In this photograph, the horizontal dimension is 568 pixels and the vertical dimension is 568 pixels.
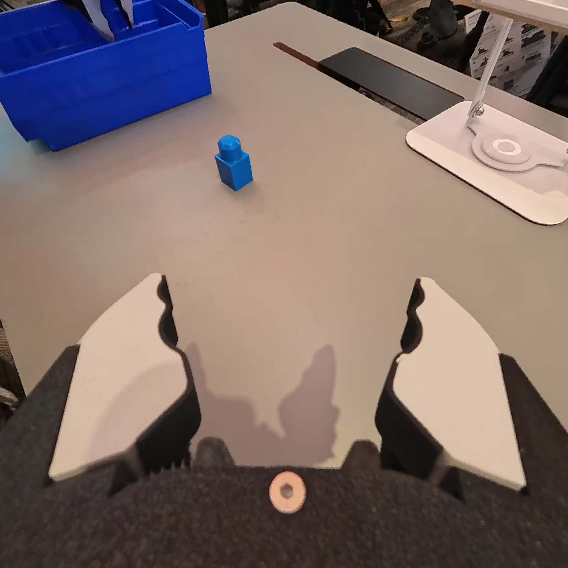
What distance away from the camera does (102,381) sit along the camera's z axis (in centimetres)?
7.3

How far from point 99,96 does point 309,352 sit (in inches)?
18.05

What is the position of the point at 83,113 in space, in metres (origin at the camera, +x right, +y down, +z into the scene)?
(-0.284, -0.241, 0.428)

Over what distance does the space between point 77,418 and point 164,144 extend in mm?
468

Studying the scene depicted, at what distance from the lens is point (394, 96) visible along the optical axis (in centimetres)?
48.4

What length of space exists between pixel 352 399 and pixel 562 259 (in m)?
0.280

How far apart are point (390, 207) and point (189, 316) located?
10.58 inches

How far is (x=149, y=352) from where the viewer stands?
0.266 feet

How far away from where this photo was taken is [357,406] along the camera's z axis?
244 mm

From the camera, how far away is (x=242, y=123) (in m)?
0.466

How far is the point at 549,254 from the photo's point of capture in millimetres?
312

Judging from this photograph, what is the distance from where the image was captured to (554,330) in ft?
0.880

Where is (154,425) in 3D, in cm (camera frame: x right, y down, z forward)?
(-2.8, 3.1, 6.3)

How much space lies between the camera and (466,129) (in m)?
0.427

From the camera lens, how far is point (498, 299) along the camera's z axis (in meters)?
0.287

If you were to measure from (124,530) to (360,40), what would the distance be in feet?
2.577

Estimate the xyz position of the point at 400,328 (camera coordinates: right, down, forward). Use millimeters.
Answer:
(114, 44, 277)

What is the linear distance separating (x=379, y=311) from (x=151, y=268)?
0.251 meters
